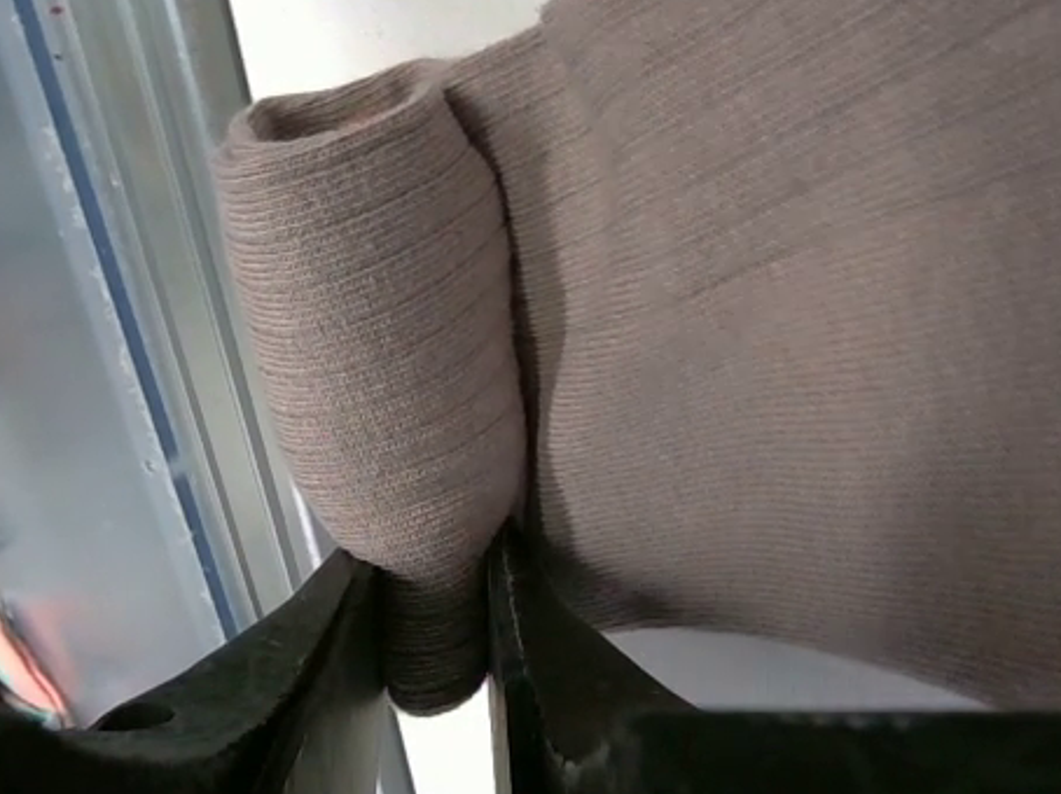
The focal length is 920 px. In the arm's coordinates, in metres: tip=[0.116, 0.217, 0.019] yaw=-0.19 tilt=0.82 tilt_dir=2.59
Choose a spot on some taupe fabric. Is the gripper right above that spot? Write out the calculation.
Taupe fabric: pixel (840, 169)
Where the gripper would land: (474, 519)
Error right in the picture ≈ 0.048 m
Error up in the picture ≈ 0.070 m
Picture right, in the arm's axes = (cos(yaw), sin(yaw)) = (cos(-0.19), sin(-0.19)) = (0.982, -0.189)
Picture up, in the arm's axes = (-sin(yaw), cos(yaw)) = (0.189, 0.982)
Move = error right * picture right + error up * picture up = 0.048 * (0.982, -0.189) + 0.070 * (0.189, 0.982) = (0.060, 0.060) m
Goal = tip + move = (0.116, 0.217) + (0.060, 0.060) = (0.176, 0.277) m
Length of the move = sqrt(0.060^2 + 0.060^2) = 0.085 m
Lined up (within 0.02 m)? 0.085 >= 0.02, so no
